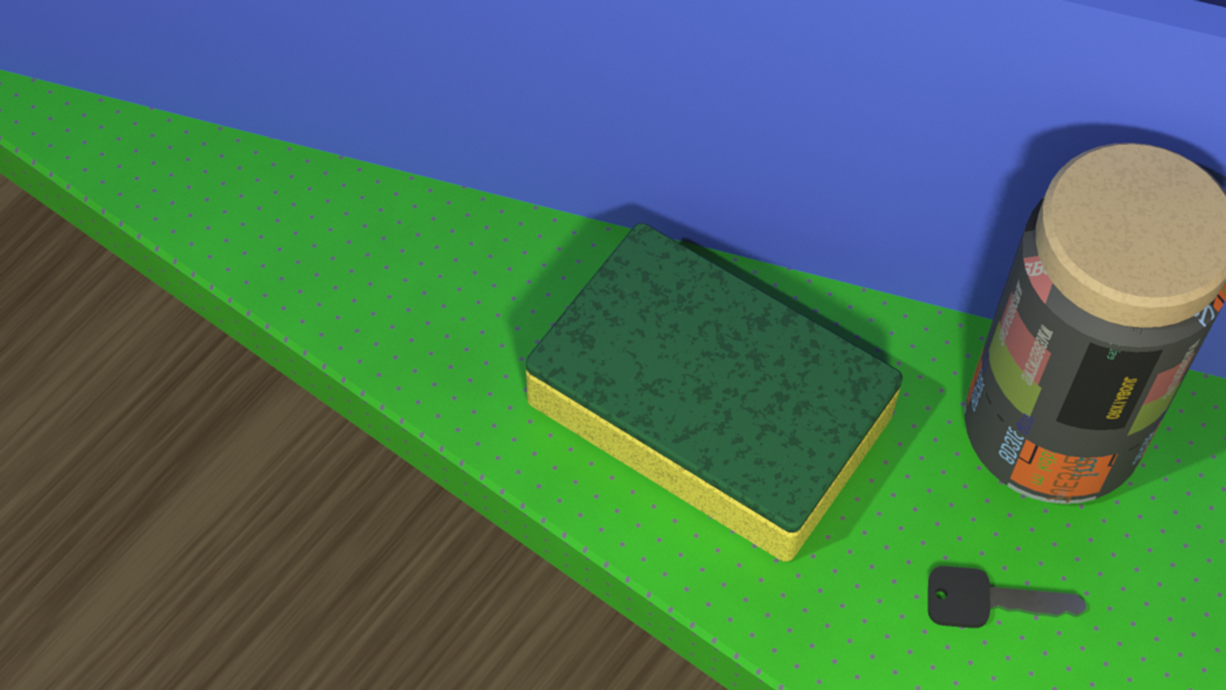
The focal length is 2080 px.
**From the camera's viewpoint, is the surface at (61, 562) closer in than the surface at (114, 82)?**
no

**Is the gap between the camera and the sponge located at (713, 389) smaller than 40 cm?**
no

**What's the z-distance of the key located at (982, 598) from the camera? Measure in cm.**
67.2 cm, roughly.

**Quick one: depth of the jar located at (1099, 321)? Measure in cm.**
It's roughly 59.6 cm from the lens.

